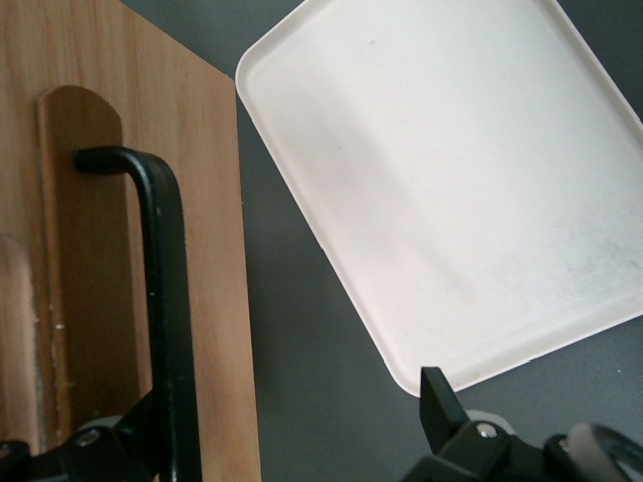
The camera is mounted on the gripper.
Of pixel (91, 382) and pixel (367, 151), pixel (91, 382) is higher.
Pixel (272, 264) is 0 centimeters above the table.
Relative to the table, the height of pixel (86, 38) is 25 centimeters.
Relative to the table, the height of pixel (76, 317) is 27 centimeters.
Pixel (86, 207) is 27 centimeters above the table.
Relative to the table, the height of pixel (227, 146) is 17 centimeters.
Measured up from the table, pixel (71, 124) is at 27 centimeters.
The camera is 36 centimeters above the table.
